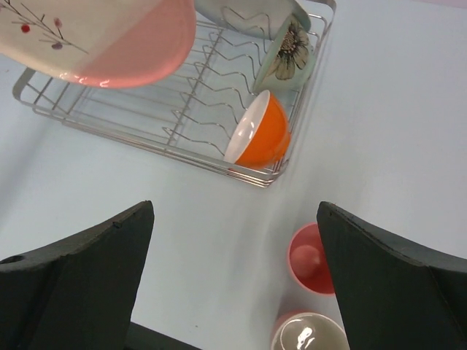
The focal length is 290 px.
Which way is the pink cup located at (309, 269) from the fingertips, left or right, and how far?
=> right by 10.1 centimetres
Quick one: depth of the white plate located at (258, 18)?
=> 45.9 centimetres
Which way, and how far, should the hand shift sideways to be centered on the white plate located at (258, 18)?
=> right by 3.7 centimetres
